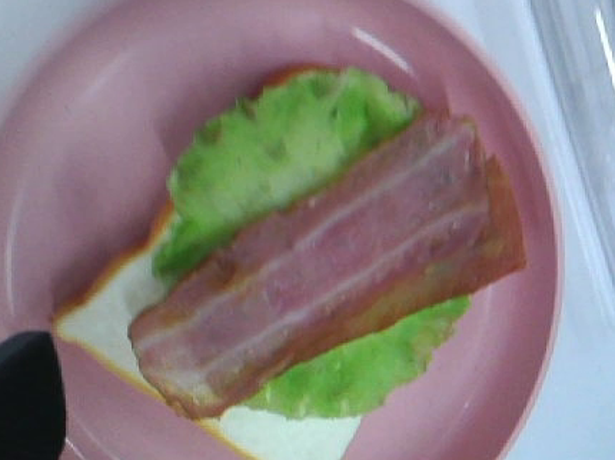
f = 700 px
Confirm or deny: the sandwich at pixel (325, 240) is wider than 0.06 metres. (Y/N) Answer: Y.
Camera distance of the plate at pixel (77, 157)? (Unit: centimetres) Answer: ~23.3 centimetres.
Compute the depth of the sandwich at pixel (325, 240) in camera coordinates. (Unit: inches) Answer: ~9.4 inches.
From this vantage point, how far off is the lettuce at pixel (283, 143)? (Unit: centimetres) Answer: ~23.6 centimetres.
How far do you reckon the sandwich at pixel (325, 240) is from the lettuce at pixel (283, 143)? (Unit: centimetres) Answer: ~3.6 centimetres.
